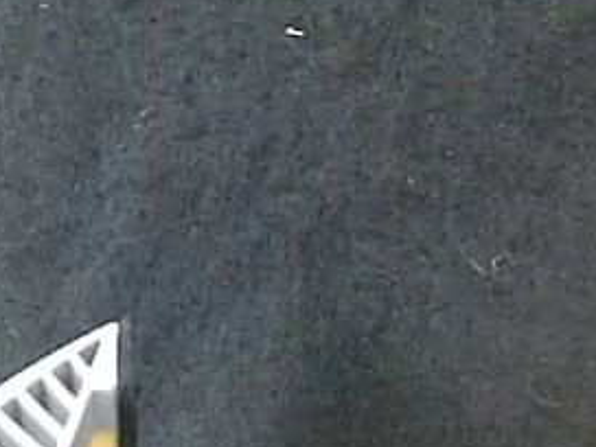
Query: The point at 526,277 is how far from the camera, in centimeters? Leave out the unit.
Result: 15.7
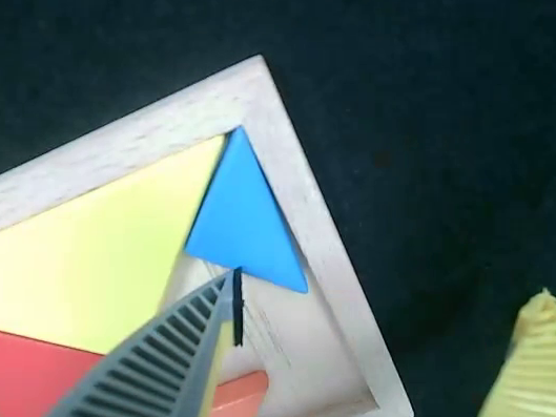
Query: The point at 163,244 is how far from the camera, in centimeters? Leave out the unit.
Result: 11.7
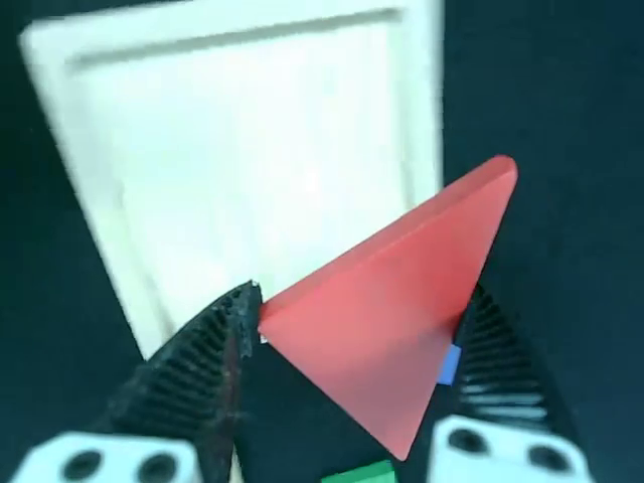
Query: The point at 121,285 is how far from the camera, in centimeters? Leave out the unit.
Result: 17.3
